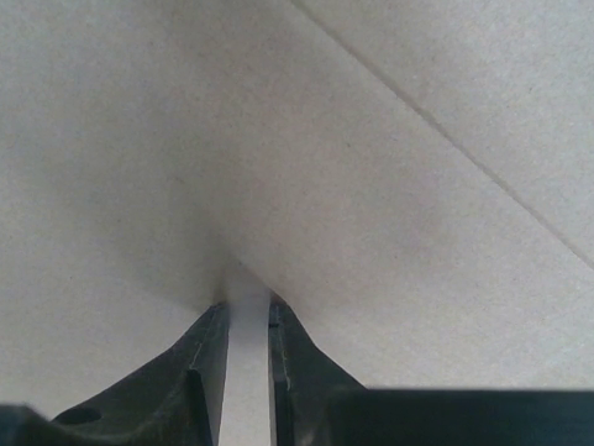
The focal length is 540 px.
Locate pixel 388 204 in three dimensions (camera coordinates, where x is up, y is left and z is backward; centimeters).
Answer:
(0.4, -2.1, -12.6)

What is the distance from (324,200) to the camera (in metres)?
0.125

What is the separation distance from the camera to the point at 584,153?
0.120 meters

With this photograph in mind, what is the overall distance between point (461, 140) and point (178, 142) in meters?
0.060

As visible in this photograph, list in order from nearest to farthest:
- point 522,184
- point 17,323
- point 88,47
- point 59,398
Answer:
point 88,47 → point 522,184 → point 17,323 → point 59,398

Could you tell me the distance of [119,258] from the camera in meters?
0.134

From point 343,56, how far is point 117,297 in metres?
0.085

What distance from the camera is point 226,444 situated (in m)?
0.184

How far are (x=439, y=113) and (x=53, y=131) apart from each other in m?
0.081

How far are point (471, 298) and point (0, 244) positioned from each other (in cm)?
12.3

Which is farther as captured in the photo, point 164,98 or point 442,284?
point 442,284

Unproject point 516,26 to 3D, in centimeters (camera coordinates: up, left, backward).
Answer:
(3.6, -4.1, -10.3)

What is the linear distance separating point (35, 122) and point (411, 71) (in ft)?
0.257

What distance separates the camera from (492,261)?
137 millimetres

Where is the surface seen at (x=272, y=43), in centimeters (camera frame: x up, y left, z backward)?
(3.4, 0.5, -10.4)

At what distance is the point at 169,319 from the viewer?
14.7cm

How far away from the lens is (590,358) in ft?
0.526

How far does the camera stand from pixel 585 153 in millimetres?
120

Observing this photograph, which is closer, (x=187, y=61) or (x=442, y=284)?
(x=187, y=61)

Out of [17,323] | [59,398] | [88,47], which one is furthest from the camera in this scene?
[59,398]

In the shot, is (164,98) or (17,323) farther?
(17,323)

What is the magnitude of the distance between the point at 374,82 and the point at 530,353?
0.099m

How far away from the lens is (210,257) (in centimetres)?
13.4
